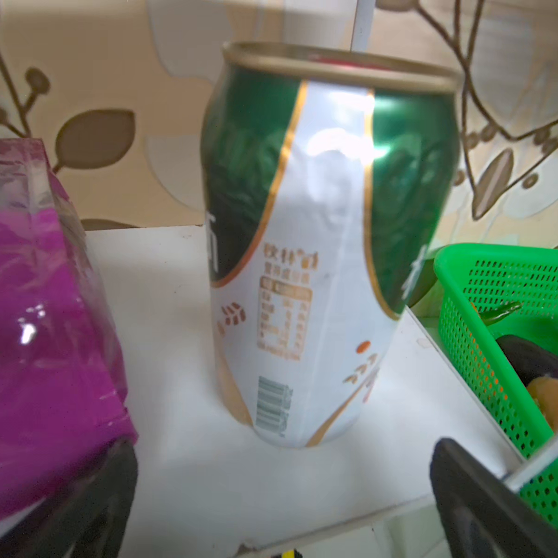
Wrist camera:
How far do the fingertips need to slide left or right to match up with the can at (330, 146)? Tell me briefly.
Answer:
It comes to 0.4 inches to the right.
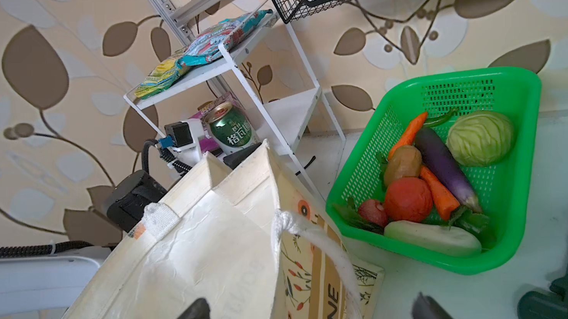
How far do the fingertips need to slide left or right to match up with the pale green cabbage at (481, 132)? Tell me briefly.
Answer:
It comes to 10.4 inches to the right.
